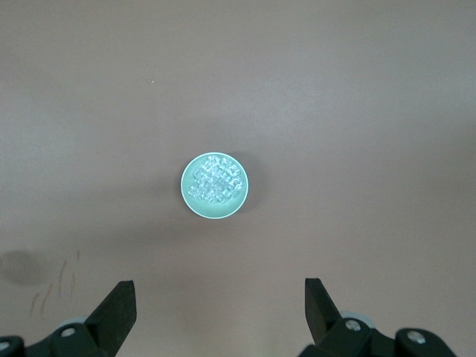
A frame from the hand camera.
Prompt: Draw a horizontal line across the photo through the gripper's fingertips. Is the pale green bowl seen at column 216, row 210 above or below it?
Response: Above.

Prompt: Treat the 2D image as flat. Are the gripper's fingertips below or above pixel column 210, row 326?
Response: Above.

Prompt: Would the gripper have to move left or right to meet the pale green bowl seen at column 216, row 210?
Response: Left.

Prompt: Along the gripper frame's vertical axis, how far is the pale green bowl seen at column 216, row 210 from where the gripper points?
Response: 6 cm down.

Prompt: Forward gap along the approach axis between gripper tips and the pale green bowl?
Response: 44 cm.

